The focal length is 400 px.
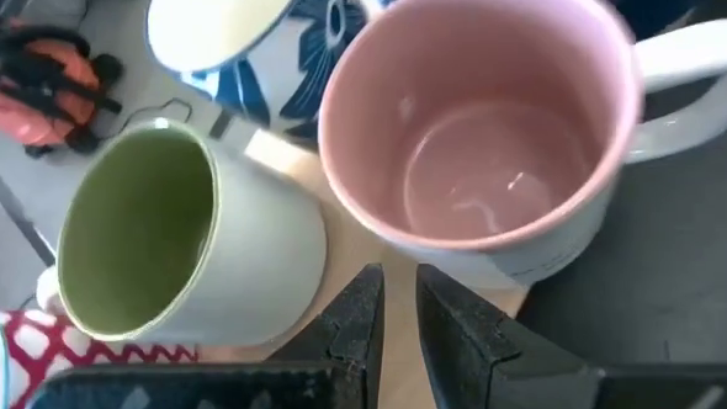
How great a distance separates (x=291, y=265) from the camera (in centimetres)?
18.9

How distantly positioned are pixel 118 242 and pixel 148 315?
41 millimetres

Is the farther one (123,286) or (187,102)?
(187,102)

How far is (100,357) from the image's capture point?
177 millimetres

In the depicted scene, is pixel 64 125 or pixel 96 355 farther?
pixel 64 125

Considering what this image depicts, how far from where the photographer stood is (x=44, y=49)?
5.738 ft

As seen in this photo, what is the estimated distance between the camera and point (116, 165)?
19.0cm

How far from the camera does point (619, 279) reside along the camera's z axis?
0.670 ft

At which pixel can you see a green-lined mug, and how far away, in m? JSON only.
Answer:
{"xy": [168, 237], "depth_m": 0.225}

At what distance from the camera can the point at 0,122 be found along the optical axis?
5.457 ft

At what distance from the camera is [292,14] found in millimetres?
137

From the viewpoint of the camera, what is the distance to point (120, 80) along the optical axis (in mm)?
1980

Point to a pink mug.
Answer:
(489, 132)

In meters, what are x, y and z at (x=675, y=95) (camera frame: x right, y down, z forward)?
(0.170, -0.059, 0.216)

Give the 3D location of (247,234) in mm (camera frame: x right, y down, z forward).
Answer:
(-47, 12, 159)

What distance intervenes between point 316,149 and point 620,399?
0.639 feet

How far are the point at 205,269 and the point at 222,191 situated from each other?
0.096 ft

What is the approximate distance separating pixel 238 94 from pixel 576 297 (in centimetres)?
19.4

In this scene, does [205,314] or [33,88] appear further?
[33,88]
